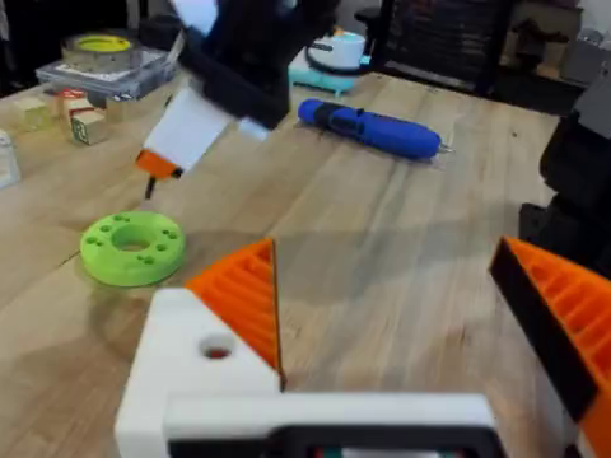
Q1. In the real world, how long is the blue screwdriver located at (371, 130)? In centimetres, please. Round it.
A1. About 21 centimeters

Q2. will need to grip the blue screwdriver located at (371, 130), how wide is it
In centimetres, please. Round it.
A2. About 4 centimeters

